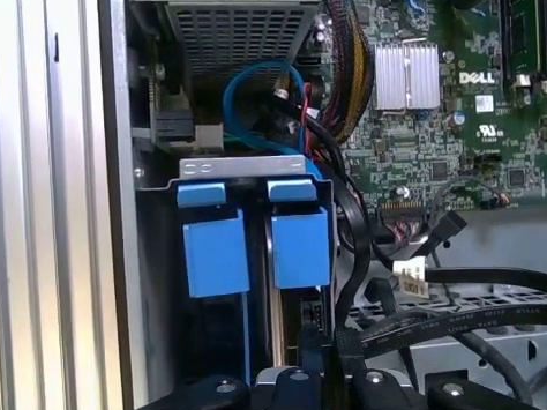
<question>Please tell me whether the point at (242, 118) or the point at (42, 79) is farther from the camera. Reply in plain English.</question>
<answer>It's the point at (42, 79).</answer>
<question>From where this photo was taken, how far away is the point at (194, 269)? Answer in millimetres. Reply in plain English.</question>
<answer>Looks like 159 mm.</answer>
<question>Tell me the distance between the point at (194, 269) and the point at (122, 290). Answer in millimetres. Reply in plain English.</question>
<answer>My estimate is 25 mm.</answer>
